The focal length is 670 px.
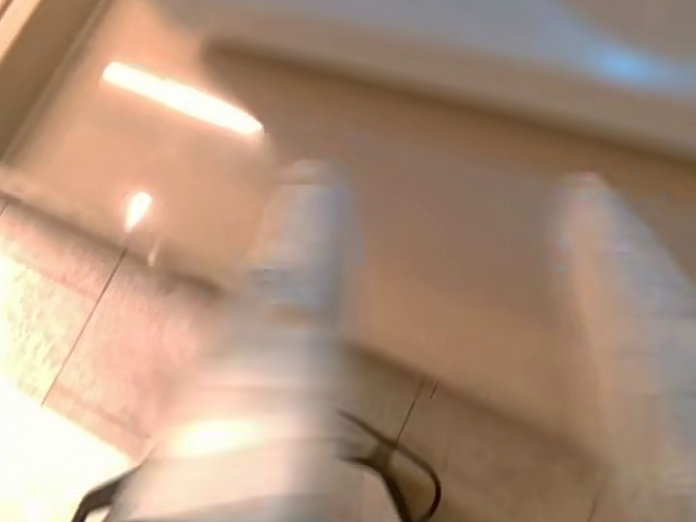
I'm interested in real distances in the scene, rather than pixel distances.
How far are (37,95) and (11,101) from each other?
0.012 meters

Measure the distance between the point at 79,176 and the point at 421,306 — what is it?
0.182m

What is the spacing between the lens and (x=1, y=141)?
34.1 centimetres

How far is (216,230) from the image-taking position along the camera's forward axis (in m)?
0.306

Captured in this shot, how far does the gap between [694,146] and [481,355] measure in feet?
0.361

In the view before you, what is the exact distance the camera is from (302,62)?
1.030 ft

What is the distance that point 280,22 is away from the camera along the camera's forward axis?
0.280 m

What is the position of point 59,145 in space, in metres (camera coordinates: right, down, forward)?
(-0.142, -0.057, 0.342)

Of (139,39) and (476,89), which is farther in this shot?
(139,39)

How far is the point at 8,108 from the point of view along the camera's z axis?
13.31 inches

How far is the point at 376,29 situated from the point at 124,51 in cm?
15.4

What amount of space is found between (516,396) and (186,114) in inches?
7.86

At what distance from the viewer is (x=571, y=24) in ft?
0.744

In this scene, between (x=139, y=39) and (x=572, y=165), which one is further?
(x=139, y=39)

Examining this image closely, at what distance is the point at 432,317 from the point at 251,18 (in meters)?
0.146

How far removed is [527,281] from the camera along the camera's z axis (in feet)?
0.849

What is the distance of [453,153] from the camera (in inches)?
11.04

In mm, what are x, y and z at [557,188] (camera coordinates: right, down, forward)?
(84, -29, 265)

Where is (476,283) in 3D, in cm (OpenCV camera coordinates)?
(5.1, 0.9, 26.5)

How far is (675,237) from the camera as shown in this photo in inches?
9.69
